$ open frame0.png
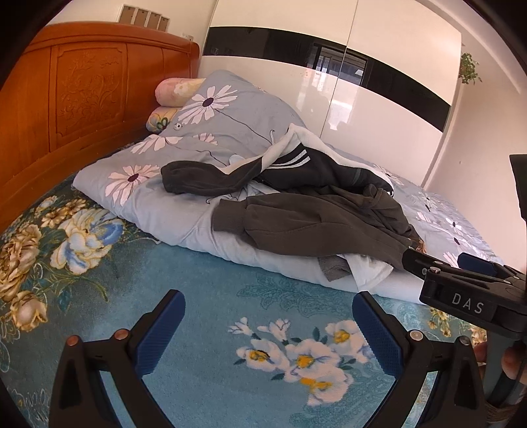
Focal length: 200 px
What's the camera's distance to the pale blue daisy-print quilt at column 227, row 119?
65.0 cm
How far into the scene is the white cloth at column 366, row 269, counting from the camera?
29.3 cm
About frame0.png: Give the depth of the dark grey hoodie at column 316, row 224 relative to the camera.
33.7 cm
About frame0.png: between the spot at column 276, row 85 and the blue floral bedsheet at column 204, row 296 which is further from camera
the spot at column 276, row 85
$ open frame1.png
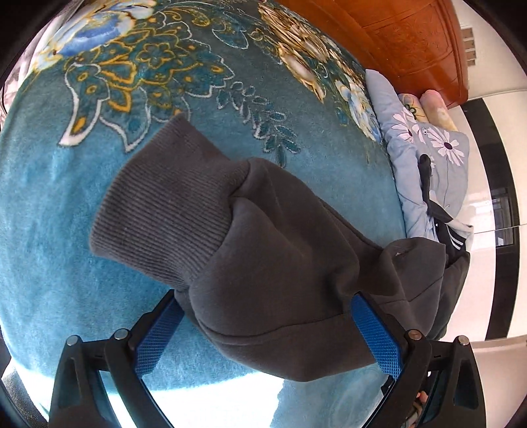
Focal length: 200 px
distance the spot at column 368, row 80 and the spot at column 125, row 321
70.0 cm
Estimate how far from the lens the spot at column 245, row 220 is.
9.7 cm
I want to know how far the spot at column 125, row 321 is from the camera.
8.4 cm
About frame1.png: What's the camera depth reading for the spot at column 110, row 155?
8.7 cm
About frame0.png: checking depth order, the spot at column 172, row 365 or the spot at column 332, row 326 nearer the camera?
the spot at column 172, row 365
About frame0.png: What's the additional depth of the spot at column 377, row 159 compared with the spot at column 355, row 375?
118.4 cm
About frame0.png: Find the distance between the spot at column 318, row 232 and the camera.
32.9 cm
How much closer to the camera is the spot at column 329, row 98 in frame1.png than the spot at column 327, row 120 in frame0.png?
103.9 cm
